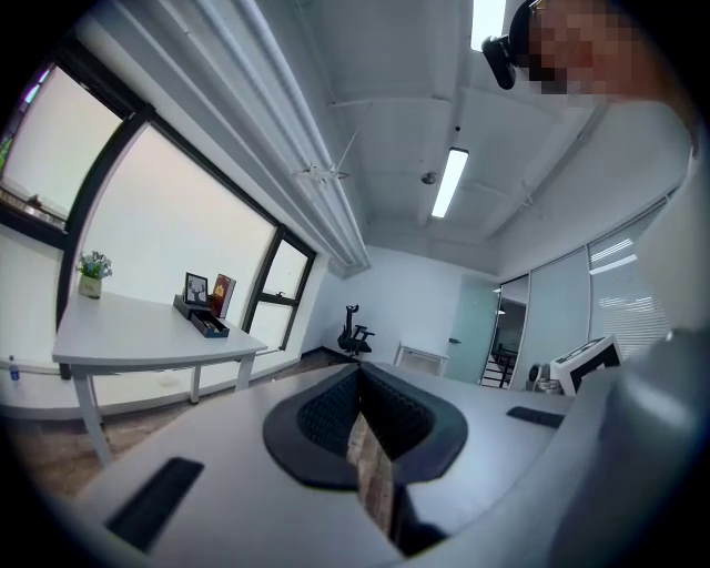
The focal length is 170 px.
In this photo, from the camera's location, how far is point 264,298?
1.89 metres

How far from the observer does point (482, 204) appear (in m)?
2.40

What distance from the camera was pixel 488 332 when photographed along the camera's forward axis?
266.0 cm

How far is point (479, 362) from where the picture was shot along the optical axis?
2586 millimetres

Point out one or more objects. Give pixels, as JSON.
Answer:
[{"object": "tray", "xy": [208, 323]}]

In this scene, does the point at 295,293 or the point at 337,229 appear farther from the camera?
the point at 295,293

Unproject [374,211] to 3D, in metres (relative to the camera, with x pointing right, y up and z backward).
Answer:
(0.407, 1.615, -3.561)

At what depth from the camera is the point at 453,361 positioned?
2.72 m

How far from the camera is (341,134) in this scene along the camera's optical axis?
1.71m

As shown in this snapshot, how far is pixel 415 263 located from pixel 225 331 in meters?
3.26

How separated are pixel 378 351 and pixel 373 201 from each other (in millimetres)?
2989

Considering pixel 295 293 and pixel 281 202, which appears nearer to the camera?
pixel 281 202

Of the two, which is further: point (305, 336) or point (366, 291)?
point (366, 291)

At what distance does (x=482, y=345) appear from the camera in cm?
264.1

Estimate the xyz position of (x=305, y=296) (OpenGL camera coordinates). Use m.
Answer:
(-0.799, -0.210, -2.588)

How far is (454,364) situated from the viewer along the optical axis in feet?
8.86

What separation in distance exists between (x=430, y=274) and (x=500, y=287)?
58.02 inches

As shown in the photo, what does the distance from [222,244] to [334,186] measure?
112.4 centimetres
